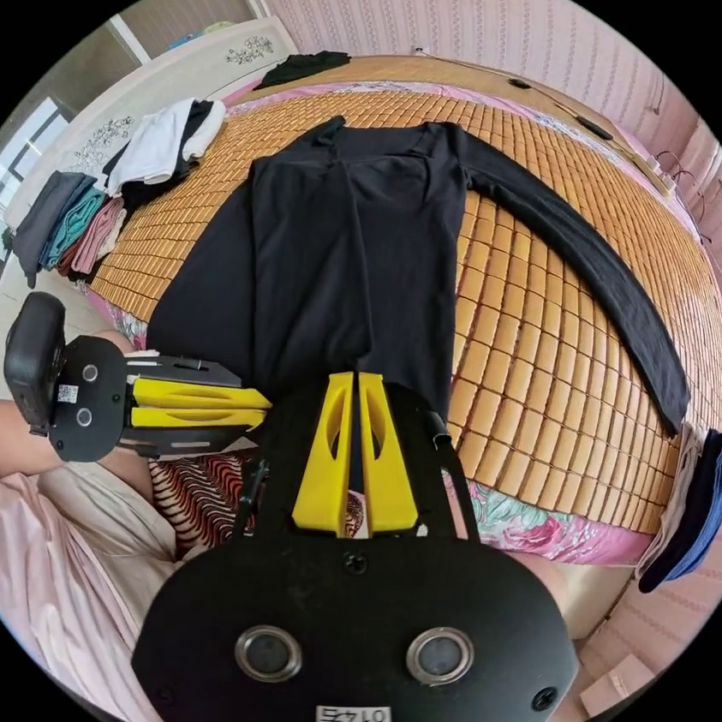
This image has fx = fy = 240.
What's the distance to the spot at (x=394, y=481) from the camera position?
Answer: 6.6 centimeters
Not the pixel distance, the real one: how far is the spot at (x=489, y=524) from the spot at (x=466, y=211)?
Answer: 35.8 centimeters
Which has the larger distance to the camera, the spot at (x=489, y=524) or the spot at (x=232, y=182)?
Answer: the spot at (x=232, y=182)
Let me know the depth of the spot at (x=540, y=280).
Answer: 22.3 centimeters
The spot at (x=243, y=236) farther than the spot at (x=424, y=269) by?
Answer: 6.0 centimeters
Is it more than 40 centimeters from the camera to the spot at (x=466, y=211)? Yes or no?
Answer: no
